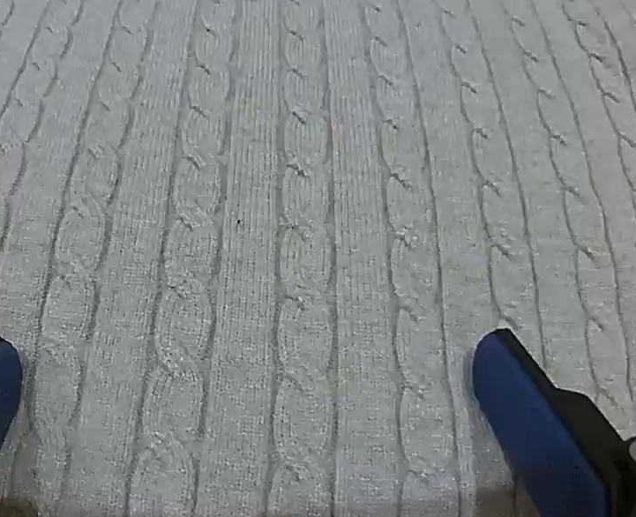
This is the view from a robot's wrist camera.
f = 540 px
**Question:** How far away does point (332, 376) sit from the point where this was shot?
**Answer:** 11.3 centimeters.

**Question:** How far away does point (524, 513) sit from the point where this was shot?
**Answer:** 10.2 centimeters.

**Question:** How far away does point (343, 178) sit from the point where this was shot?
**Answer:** 13.4 centimeters.

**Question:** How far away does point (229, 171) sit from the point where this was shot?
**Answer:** 13.2 centimeters.

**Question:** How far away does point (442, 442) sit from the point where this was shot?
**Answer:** 10.8 centimeters.

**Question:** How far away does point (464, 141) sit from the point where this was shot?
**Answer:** 14.2 centimeters.

